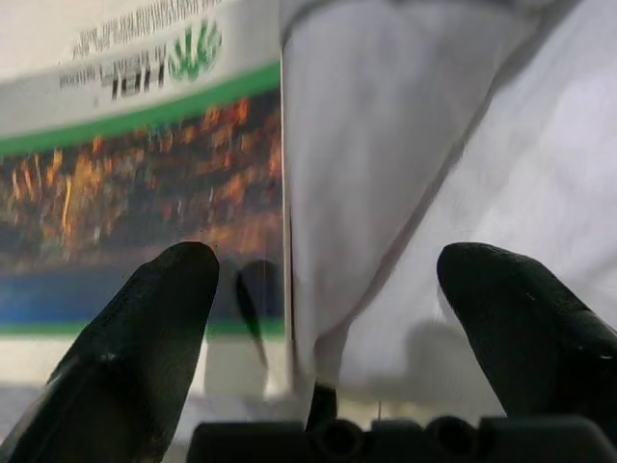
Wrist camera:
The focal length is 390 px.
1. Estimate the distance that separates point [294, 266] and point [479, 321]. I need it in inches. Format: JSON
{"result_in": 2.0}
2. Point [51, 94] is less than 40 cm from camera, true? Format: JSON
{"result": true}
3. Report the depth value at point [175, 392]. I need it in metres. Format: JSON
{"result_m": 0.074}
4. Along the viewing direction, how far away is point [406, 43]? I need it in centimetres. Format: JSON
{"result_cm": 10.4}
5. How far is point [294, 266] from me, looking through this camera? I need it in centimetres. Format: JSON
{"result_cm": 11.1}
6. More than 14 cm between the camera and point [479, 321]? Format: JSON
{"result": false}
